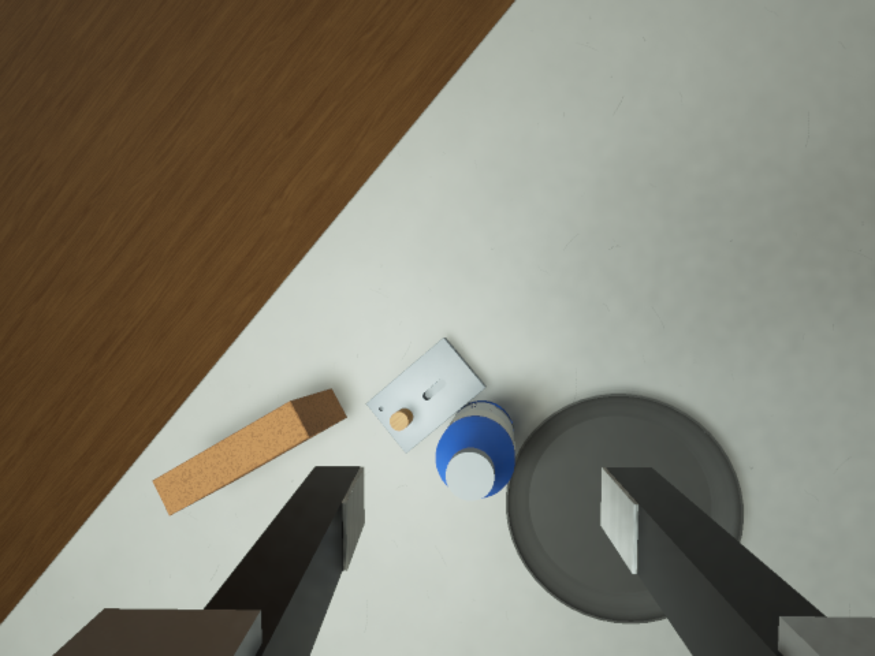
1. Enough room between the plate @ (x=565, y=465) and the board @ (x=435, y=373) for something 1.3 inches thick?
yes
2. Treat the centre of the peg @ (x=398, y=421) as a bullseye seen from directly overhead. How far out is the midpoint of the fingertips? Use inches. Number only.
3.5
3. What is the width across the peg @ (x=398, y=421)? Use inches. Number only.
0.6
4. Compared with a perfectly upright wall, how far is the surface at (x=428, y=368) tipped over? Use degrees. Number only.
90
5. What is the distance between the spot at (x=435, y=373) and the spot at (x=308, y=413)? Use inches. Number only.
4.5
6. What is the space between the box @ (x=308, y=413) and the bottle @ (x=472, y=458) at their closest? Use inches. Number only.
3.9
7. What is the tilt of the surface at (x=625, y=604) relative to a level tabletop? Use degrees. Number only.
20
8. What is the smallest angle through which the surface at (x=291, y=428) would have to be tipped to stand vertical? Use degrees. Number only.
90
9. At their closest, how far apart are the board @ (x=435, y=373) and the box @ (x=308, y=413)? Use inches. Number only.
1.0
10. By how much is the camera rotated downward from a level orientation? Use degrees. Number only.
82
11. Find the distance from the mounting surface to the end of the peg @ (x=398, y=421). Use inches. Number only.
1.0
